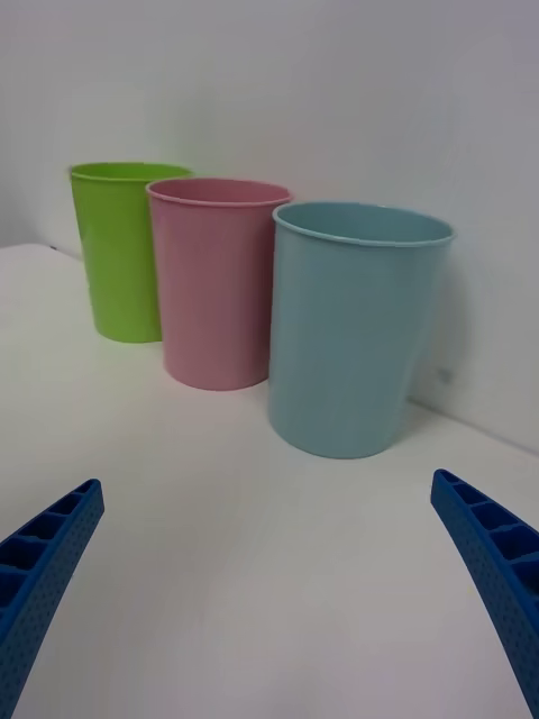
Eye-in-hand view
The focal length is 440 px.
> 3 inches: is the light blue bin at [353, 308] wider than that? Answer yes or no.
Yes.
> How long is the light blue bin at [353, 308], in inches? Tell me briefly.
Looks like 10 inches.
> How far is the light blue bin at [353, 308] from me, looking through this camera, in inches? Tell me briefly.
Somewhere near 14 inches.
